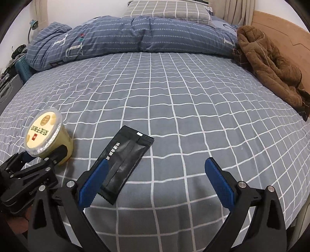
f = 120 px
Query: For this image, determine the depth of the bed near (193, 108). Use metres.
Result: About 0.243 m from the camera.
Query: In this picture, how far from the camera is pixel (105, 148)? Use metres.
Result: The depth is 0.174 m.
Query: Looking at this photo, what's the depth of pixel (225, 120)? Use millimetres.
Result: Its depth is about 227 mm.
